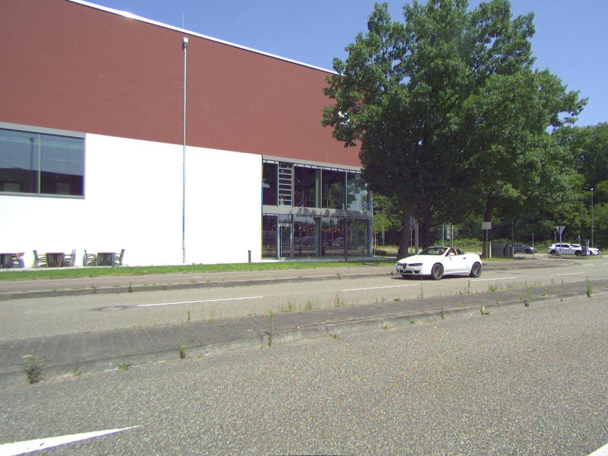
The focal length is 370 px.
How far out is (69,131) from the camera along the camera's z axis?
830 inches

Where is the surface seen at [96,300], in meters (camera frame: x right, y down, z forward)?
(-5.15, 1.73, 9.44)

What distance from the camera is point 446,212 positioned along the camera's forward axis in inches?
1420

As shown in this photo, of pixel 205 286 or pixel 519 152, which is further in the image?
pixel 519 152

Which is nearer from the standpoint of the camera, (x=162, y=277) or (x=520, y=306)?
(x=520, y=306)

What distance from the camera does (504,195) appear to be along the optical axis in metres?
33.8

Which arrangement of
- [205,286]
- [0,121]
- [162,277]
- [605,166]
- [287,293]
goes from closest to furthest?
[287,293]
[205,286]
[162,277]
[0,121]
[605,166]

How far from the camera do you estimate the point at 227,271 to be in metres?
15.5

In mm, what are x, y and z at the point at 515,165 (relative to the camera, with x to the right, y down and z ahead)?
(14452, -4144, 25256)

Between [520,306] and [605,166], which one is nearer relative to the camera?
[520,306]

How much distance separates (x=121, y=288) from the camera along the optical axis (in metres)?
11.9

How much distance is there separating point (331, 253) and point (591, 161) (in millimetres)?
75326

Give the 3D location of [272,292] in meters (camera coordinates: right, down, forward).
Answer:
(-0.87, 1.72, 10.34)

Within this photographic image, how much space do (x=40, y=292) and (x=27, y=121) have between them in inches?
542

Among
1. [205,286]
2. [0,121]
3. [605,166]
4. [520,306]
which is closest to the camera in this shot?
[520,306]

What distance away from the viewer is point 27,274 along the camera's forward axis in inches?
527

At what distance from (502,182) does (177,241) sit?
2554 centimetres

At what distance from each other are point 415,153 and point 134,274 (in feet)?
54.1

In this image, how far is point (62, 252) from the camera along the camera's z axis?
20538 mm

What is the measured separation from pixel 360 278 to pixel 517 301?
287 inches

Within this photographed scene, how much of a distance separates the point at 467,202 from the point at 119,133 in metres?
36.0

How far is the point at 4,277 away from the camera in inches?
506

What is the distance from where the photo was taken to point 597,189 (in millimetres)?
77454
